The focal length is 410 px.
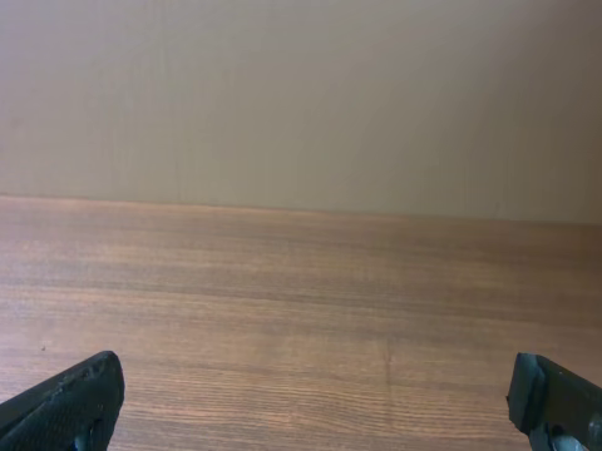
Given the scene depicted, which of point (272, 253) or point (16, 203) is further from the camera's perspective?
point (16, 203)

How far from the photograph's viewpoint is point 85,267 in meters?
0.478

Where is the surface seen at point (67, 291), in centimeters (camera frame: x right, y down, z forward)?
(-24.2, 6.8, 43.5)

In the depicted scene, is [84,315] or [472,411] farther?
[84,315]

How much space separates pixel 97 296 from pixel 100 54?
333 mm

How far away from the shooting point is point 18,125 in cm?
61.1

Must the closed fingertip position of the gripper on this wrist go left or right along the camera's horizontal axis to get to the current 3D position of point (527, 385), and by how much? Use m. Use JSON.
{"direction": "right", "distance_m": 0.045}

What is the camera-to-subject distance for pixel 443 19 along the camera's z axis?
1.649 feet

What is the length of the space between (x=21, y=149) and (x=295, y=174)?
1.344 ft

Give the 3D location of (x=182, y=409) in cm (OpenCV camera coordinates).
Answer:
(-8.7, 13.6, 30.6)

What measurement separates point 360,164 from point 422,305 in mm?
248

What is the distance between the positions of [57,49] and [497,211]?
0.665m

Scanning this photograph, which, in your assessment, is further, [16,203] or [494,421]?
[16,203]

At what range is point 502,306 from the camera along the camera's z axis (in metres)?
0.419

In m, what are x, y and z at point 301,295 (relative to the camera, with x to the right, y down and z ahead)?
(0.002, 0.074, 0.434)

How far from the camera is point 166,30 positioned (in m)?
0.537

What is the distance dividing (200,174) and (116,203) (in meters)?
0.140

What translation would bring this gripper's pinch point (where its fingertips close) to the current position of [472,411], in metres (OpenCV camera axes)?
(0.126, 0.108, 0.208)

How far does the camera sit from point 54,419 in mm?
73

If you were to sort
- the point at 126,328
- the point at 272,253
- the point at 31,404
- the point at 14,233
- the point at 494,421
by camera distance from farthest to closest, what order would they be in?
1. the point at 14,233
2. the point at 272,253
3. the point at 126,328
4. the point at 494,421
5. the point at 31,404

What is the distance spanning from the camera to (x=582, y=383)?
7.3 cm

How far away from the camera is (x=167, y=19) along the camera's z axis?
0.531 meters

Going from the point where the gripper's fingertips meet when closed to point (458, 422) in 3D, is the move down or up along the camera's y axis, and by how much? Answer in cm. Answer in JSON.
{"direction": "down", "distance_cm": 11.2}

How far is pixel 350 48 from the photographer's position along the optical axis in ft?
1.730

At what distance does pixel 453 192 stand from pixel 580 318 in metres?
0.255

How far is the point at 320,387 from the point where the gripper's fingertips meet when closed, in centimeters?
24.8

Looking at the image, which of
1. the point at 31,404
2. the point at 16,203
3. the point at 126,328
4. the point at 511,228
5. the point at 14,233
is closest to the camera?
the point at 31,404
